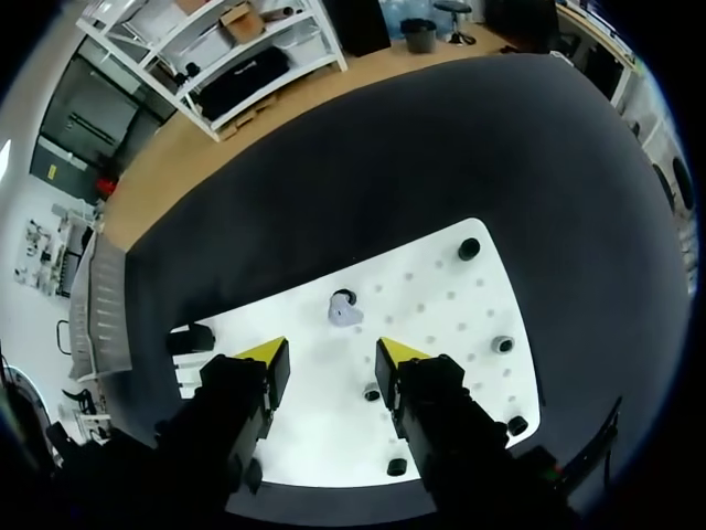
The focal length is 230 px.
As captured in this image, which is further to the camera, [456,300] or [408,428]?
[456,300]

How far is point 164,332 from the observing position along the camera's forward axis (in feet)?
0.689

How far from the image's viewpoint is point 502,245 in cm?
12.7

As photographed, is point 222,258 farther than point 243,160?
No

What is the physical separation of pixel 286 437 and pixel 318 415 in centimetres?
3.8

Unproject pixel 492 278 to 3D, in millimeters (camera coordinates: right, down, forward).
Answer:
(93, 13, 121)

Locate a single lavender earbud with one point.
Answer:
(343, 313)

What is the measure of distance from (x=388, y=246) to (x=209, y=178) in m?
0.232

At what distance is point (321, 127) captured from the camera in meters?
0.203

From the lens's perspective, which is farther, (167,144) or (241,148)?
(167,144)

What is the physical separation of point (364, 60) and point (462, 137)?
6.031ft

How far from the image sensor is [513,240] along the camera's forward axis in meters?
0.125

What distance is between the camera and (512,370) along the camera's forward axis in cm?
10.1

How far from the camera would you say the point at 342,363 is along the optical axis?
13.7 centimetres

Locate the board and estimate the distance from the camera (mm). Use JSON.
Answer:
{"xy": [442, 293], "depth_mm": 129}

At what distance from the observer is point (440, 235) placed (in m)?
0.138

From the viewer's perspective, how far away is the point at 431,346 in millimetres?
123

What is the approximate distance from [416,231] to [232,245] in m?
0.158

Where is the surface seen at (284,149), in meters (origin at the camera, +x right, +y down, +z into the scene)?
(-0.055, -0.107, 0.211)
